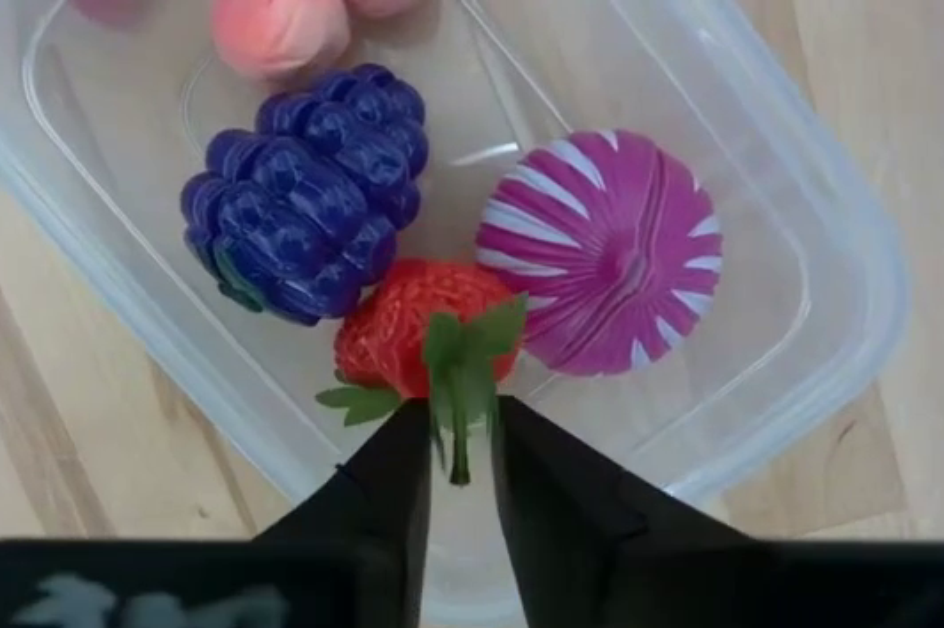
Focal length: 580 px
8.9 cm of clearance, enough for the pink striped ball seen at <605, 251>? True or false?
true

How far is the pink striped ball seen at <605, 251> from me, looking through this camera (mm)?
approximately 112 mm

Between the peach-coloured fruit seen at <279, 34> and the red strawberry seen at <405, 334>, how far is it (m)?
approximately 0.071 m

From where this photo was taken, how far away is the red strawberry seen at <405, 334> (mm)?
approximately 120 mm

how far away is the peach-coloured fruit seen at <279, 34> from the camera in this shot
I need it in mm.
approximately 124 mm

